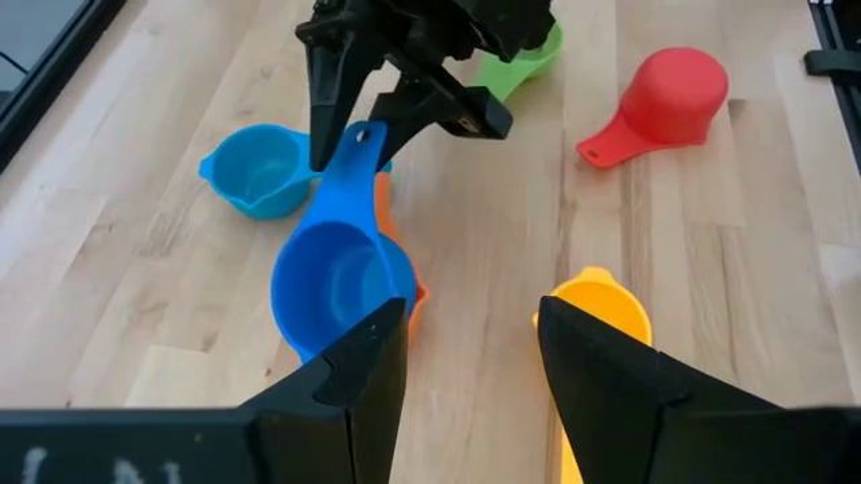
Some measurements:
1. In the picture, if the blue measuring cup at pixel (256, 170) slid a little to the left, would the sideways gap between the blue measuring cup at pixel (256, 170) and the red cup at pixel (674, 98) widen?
yes
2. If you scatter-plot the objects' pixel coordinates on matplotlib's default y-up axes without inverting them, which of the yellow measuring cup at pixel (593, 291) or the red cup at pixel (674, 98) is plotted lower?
the red cup
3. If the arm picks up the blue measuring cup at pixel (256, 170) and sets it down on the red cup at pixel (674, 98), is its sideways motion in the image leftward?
no
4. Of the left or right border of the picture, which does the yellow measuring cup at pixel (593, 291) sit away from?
left
